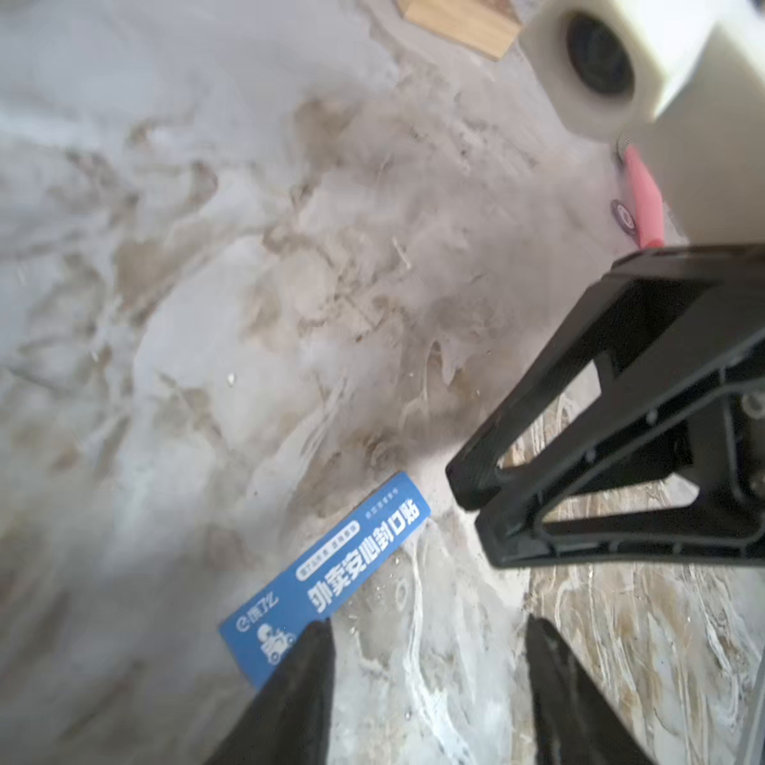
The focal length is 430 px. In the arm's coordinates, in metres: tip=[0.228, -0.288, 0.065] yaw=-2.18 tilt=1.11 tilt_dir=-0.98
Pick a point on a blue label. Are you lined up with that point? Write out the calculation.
Blue label: at (309, 591)
Going straight down, the gripper lands at: (330, 645)
Gap right in the image ≈ -0.009 m
Gap up in the image ≈ 0.013 m
Image right, in the arm's axes = (cos(yaw), sin(yaw)) = (cos(-2.18), sin(-2.18)) = (-0.572, -0.820)
Image up, in the arm's axes = (-sin(yaw), cos(yaw)) = (0.820, -0.572)
Move = gap right * image right + gap up * image up = -0.009 * (-0.572, -0.820) + 0.013 * (0.820, -0.572) = (0.016, 0.000) m
Goal = tip + move = (0.228, -0.288) + (0.016, 0.000) = (0.244, -0.288) m
Length of the move = sqrt(0.016^2 + 0.000^2) = 0.016 m
Lined up (within 0.02 m)? 0.016 < 0.02, so yes
